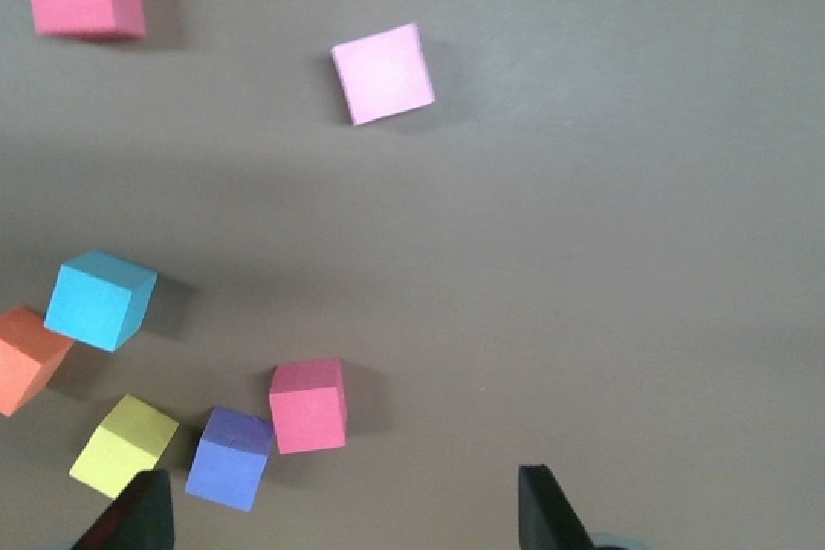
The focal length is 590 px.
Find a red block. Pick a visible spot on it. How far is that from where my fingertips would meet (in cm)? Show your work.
Where the fingertips would meet: at (346, 474), depth ≈ 16.4 cm
Red block: at (309, 408), depth ≈ 50.9 cm
Forward = object depth - fingertip depth = 50.9 - 16.4 = 34.5 cm
Right of the fingertips ≈ -5.5 cm
Down from the fingertips ≈ 6.9 cm
Straight-line distance = sqrt(forward^2 + right^2 + down^2) = sqrt(34.5^2 + (-5.5)^2 + 6.9^2) = 35.6 cm
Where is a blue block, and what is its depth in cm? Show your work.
Location: (101, 294)
Opposite edges: (56, 285), (144, 314)
Size in pixels = sqrt((144 - 56)^2 + (314 - 285)^2) = 93 px
Actual size ≈ 7.6 cm
Depth = focal length * actual size / size in pixels = 590 * 7.6 / 93 = 48.2 cm
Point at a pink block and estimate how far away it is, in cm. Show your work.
Location: (384, 74)
Opposite edges: (342, 86), (424, 63)
Size in pixels = sqrt((424 - 342)^2 + (86 - 63)^2) = 85 px
Actual size ≈ 6.4 cm
Depth = focal length * actual size / size in pixels = 590 * 6.4 / 85 = 44.4 cm
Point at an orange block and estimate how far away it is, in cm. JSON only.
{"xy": [12, 356], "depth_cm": 49.4}
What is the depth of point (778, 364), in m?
0.564
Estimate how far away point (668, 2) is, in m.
0.484
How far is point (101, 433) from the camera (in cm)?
50.9
